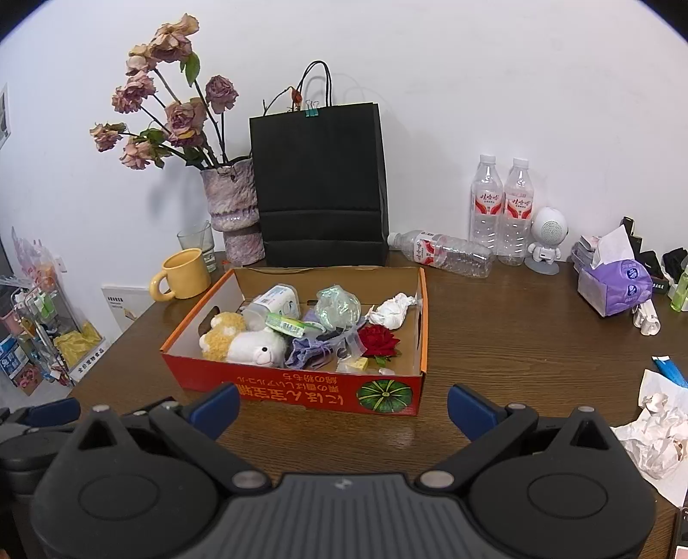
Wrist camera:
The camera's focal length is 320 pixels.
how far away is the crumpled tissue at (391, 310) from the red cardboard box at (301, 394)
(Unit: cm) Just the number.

18.9

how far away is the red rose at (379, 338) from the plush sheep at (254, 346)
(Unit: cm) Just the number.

16.2

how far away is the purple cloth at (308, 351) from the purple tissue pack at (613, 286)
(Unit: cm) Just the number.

50.6

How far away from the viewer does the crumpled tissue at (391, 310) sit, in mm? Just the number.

463

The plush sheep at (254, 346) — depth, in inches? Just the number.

15.7

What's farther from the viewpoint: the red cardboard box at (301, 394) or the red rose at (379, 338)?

red rose

